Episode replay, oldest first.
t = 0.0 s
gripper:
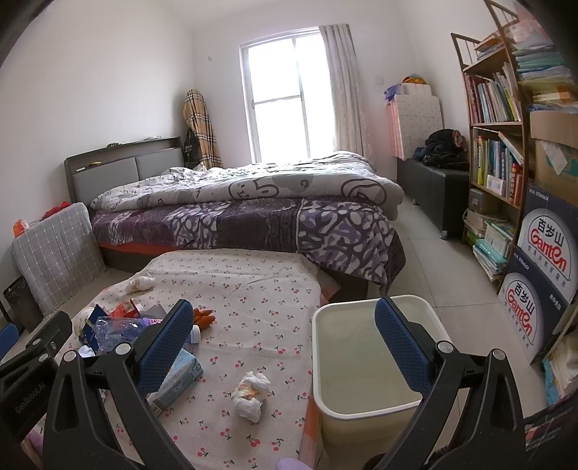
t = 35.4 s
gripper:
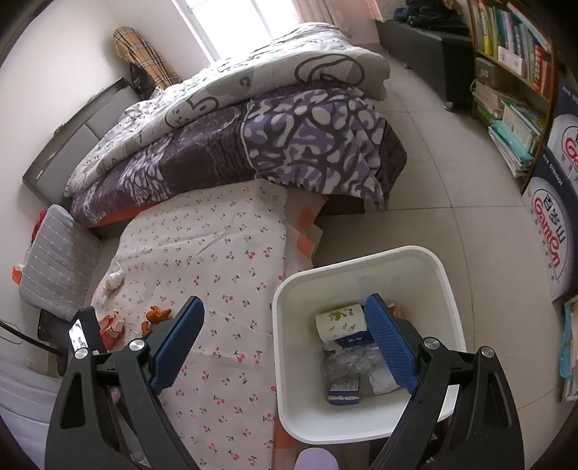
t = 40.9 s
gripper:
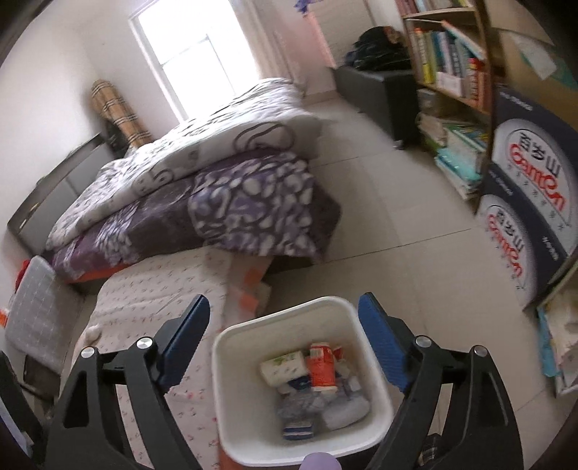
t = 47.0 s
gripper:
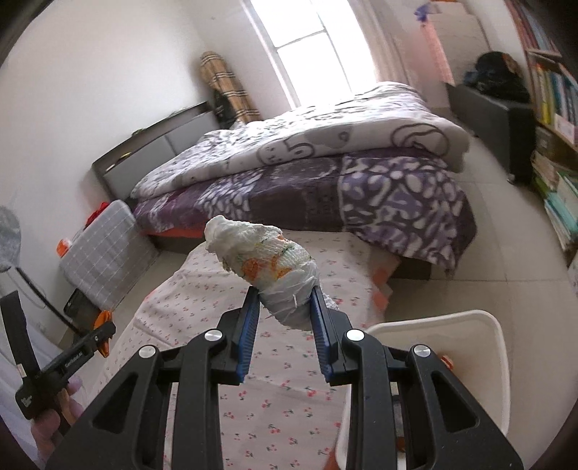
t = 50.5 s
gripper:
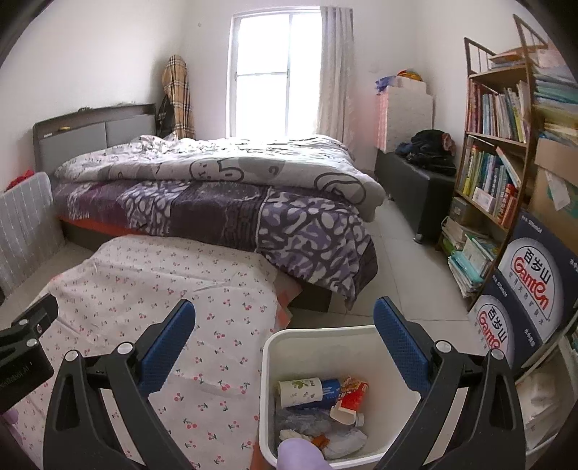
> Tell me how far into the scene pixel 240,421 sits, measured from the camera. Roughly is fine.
0.20 m
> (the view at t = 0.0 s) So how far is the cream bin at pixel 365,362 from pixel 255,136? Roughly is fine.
2.80 m
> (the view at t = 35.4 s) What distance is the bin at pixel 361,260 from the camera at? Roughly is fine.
0.27 m
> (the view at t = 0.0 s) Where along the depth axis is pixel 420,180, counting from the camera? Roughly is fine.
1.35 m
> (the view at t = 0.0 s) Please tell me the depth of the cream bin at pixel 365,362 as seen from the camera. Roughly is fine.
0.39 m
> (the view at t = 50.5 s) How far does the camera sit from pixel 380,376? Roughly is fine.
0.33 m
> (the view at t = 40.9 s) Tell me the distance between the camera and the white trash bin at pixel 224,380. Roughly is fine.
0.28 m
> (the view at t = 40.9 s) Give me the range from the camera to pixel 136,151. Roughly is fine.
1.54 m
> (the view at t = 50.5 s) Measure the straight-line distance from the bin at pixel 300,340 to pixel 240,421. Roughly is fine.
0.16 m
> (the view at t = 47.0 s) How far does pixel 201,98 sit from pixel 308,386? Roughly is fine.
2.80 m
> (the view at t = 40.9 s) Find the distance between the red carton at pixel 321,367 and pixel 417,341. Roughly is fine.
0.34 m
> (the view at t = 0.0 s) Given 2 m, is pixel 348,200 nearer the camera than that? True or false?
true
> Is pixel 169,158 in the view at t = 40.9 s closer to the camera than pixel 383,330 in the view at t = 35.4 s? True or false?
false
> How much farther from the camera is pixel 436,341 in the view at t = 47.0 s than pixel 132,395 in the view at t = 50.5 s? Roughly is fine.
0.22 m
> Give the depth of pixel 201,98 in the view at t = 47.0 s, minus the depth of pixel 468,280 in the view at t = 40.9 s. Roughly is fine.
1.64 m
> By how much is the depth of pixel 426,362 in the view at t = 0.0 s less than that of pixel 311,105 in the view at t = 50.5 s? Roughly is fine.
2.10 m
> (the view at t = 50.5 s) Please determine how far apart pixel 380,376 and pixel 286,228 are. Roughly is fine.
0.38 m
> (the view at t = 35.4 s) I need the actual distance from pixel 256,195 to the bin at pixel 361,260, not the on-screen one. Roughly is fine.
0.23 m
